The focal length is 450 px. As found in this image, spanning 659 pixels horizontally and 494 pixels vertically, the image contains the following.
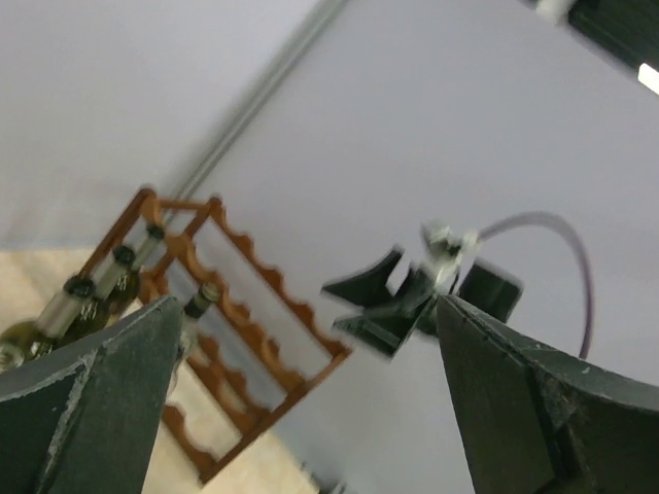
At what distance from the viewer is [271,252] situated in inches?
39.51

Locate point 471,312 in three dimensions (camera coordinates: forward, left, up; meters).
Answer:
(0.126, -0.039, -0.018)

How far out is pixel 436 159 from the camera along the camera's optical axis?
888mm

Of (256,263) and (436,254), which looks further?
(256,263)

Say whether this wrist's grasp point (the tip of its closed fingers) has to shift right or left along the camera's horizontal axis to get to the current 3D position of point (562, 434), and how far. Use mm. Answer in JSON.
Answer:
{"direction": "right", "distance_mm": 48}

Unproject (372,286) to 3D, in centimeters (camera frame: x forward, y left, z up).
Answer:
(61.7, -5.8, -5.5)

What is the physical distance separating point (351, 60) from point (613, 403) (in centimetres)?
96.7

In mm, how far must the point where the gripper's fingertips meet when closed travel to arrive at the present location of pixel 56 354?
77

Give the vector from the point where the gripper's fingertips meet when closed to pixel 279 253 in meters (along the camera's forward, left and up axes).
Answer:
(0.848, 0.106, 0.004)

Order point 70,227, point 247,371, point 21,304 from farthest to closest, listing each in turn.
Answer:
point 247,371, point 70,227, point 21,304

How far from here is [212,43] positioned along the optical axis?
2.674 ft

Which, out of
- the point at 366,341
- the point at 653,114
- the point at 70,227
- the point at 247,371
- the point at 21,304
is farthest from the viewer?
the point at 247,371

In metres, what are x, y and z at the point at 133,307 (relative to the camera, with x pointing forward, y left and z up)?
(0.914, 0.413, -0.127)

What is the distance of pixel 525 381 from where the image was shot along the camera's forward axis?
9.1cm

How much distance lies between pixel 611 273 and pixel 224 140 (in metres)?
0.820

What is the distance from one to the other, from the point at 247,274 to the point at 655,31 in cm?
272.2

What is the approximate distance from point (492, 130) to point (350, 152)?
0.279 meters

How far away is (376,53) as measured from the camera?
3.025 feet

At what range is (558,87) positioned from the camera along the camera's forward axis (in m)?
0.821

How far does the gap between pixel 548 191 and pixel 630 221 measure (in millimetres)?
140

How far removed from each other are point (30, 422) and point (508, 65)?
94.2 centimetres

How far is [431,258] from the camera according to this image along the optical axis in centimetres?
55.9

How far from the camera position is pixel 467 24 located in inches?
34.06

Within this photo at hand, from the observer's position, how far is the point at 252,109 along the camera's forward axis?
1010 millimetres

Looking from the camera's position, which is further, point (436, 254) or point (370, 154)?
point (370, 154)

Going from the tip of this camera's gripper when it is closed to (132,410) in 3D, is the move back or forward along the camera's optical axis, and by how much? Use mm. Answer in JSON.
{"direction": "back", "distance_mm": 43}

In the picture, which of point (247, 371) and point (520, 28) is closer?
point (520, 28)
